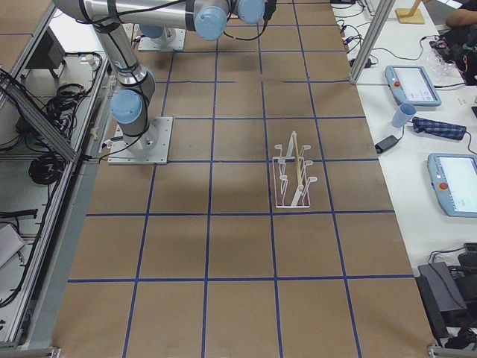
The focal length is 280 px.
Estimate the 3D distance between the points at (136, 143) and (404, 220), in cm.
114.9
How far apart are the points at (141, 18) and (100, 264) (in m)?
0.802
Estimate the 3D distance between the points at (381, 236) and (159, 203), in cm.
84.8
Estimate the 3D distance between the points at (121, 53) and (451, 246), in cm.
142.7
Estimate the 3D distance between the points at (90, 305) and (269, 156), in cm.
85.1
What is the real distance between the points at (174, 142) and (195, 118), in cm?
15.7
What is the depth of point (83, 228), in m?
1.034
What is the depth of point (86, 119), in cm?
215.8
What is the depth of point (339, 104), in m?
1.337
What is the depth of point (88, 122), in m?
2.167
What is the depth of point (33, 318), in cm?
161.2
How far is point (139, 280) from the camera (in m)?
0.944
